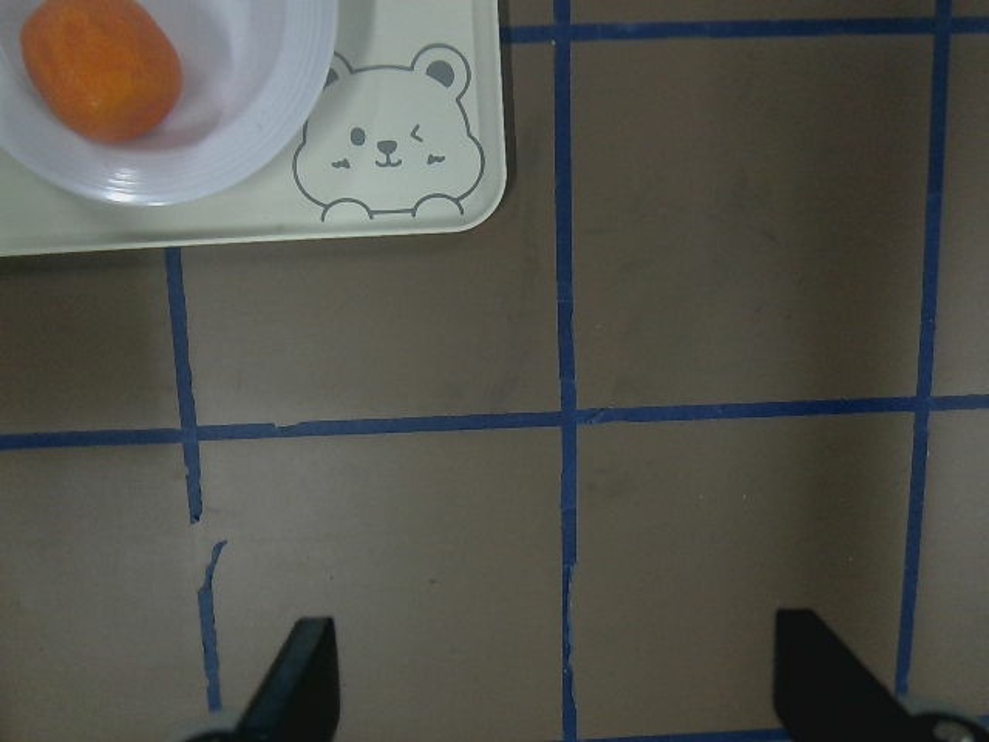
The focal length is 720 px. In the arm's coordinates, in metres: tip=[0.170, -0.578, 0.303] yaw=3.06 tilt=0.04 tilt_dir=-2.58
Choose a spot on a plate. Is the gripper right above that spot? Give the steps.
Plate: at (263, 149)
Spot straight below the gripper: (500, 420)
Offset right in the picture: about -0.138 m
Offset up in the picture: about 0.169 m
Picture right, in the arm's axes = (cos(yaw), sin(yaw)) = (cos(3.06), sin(3.06)) = (-0.997, 0.082)
Picture up, in the arm's axes = (-sin(yaw), cos(yaw)) = (-0.082, -0.997)
Move = offset right * picture right + offset up * picture up = -0.138 * (-0.997, 0.082) + 0.169 * (-0.082, -0.997) = (0.124, -0.180) m
New position = tip + move = (0.170, -0.578) + (0.124, -0.180) = (0.294, -0.758) m
Distance to move = sqrt(0.124^2 + (-0.180)^2) = 0.219 m
Lined up (within 0.02 m)? 0.219 >= 0.02, so no
